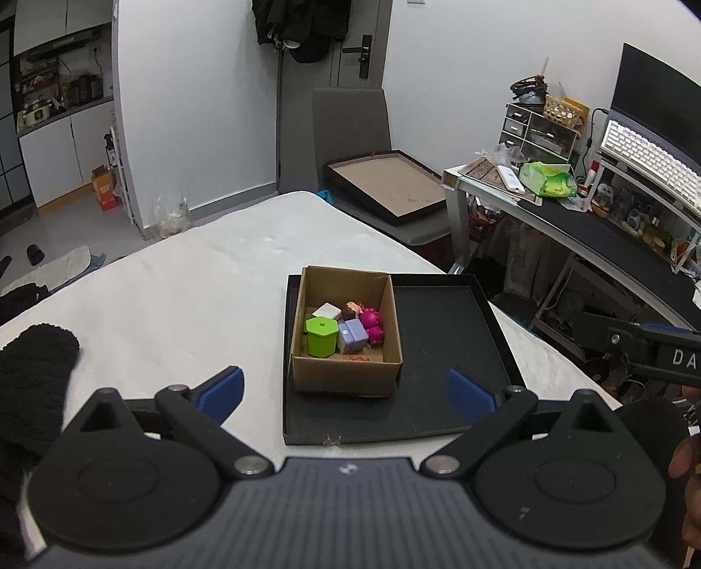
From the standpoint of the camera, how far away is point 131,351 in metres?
0.50

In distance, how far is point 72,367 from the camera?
448 mm

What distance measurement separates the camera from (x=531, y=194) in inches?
24.63

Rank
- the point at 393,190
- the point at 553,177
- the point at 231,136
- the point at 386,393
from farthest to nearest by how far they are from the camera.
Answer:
the point at 231,136 > the point at 393,190 > the point at 553,177 > the point at 386,393

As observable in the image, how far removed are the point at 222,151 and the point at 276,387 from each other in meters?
1.56

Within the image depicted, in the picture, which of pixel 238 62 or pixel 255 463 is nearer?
pixel 255 463

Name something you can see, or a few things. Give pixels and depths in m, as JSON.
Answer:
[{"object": "white block", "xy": [327, 312], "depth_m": 0.579}, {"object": "white bed", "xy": [184, 307], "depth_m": 0.603}, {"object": "cardboard box", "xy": [346, 372], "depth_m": 0.437}, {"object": "lavender block", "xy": [353, 336], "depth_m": 0.525}, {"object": "green hexagonal container", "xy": [322, 336], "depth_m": 0.500}, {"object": "black tray", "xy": [443, 350], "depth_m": 0.575}]

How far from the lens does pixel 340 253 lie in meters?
0.78

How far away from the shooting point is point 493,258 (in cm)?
114.6

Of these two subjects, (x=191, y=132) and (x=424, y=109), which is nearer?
(x=424, y=109)

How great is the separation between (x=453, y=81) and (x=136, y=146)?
1.44m

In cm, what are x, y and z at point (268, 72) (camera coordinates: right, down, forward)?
(-43.3, -122.0, 147.5)

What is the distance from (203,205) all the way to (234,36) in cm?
97.4

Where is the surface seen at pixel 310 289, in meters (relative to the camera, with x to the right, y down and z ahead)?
(-0.065, -0.006, 0.588)

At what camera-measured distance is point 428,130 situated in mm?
1112

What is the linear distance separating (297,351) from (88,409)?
1.312ft

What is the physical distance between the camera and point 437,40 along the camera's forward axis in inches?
34.58

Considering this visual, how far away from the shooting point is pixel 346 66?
1216 millimetres
